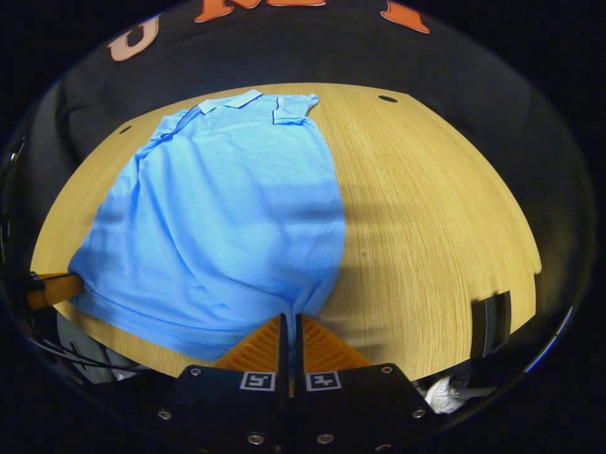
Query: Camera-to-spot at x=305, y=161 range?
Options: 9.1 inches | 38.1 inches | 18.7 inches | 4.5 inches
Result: 9.1 inches
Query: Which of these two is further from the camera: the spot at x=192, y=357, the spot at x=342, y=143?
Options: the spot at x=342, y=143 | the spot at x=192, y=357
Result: the spot at x=342, y=143
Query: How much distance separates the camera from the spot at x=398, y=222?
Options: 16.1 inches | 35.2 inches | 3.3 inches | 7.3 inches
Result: 7.3 inches
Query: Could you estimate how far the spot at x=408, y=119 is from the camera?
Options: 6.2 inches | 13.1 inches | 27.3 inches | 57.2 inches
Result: 13.1 inches
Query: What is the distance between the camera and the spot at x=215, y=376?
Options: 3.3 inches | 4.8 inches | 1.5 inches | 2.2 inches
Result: 2.2 inches
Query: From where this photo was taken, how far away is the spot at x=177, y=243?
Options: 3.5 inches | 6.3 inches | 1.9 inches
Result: 6.3 inches
